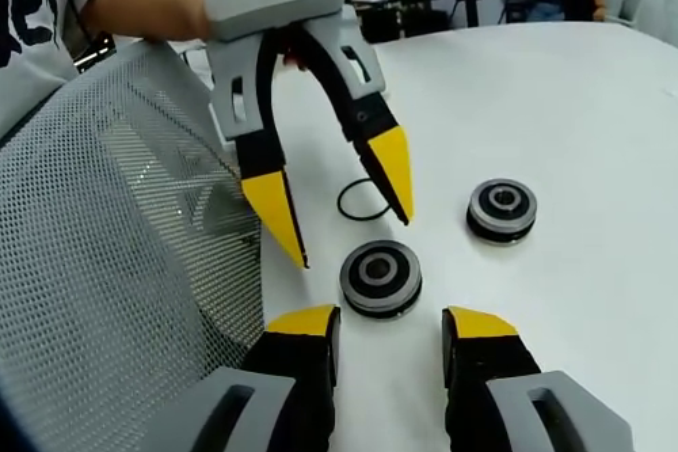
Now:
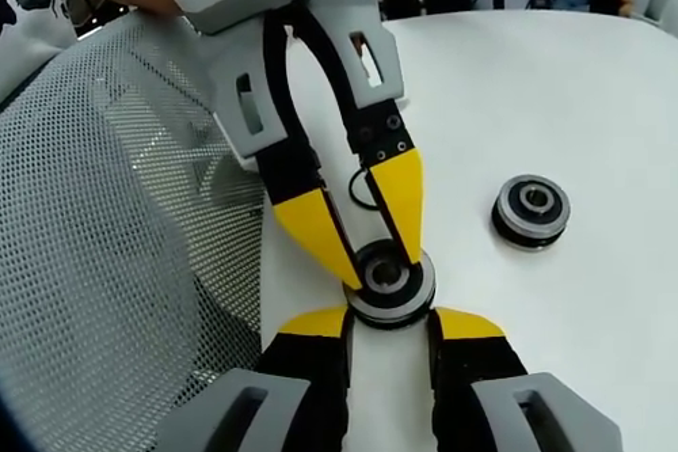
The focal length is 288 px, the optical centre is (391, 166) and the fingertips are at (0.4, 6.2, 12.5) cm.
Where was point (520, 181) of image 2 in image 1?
[489, 184]
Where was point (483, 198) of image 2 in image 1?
[458, 201]
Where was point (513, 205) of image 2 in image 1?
[483, 206]
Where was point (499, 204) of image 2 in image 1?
[472, 206]
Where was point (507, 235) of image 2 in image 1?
[480, 232]
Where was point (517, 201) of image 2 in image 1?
[487, 202]
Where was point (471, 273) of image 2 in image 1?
[450, 267]
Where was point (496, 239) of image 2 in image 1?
[471, 236]
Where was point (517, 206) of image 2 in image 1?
[487, 207]
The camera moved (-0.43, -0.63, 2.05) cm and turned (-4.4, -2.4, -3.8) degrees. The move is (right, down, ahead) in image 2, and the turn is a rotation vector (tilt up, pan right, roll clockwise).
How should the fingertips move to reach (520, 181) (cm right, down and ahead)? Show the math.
Same point in image 1: (489, 184)
Lens distortion: too large to triangulate
Depth ≈ 15.1 cm
Right of the camera ≈ 7.3 cm
Down from the camera ≈ 0.8 cm
Offset = (right, down, depth) - fingertips = (7.3, 0.8, 15.1) - (0.4, 6.2, 12.5) = (6.9, -5.4, 2.6) cm
If I closed now, would that point be between the fingertips? no
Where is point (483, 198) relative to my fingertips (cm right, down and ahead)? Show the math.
Same point in image 1: (458, 201)
Lens distortion: too large to triangulate
Depth ≈ 16.9 cm
Right of the camera ≈ 5.6 cm
Down from the camera ≈ 2.0 cm
Offset = (right, down, depth) - fingertips = (5.6, 2.0, 16.9) - (0.4, 6.2, 12.5) = (5.2, -4.2, 4.4) cm
If I closed now, would that point be between the fingertips? no
